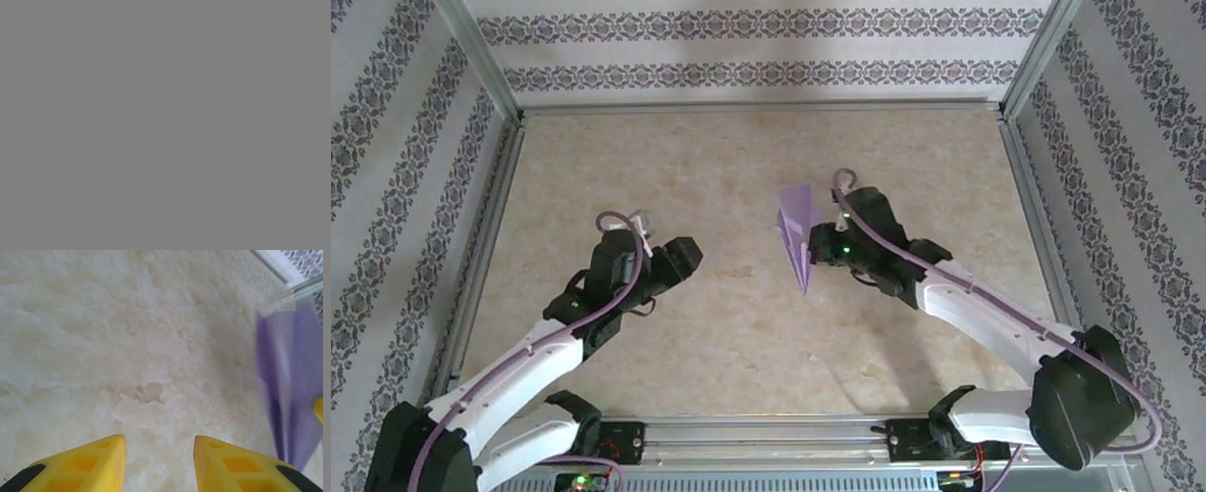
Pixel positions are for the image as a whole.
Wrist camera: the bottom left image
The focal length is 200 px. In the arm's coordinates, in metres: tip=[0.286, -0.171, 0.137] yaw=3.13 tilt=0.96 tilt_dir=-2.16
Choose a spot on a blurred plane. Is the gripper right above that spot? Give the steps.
Blurred plane: pixel (290, 386)
Where the gripper would land: (78, 438)
Gap right in the picture: about 0.180 m
Gap up in the picture: about 0.055 m
Picture right, in the arm's axes = (cos(yaw), sin(yaw)) = (cos(3.13), sin(3.13)) = (-1.000, 0.012)
Picture up, in the arm's axes = (-sin(yaw), cos(yaw)) = (-0.012, -1.000)
Move = gap right * picture right + gap up * picture up = 0.180 * (-1.000, 0.012) + 0.055 * (-0.012, -1.000) = (-0.181, -0.053) m
Target = tip + move = (0.286, -0.171) + (-0.181, -0.053) = (0.105, -0.224) m
Distance to move = sqrt((-0.181)^2 + (-0.053)^2) = 0.189 m
Lined up (within 0.02 m)? 0.189 >= 0.02, so no
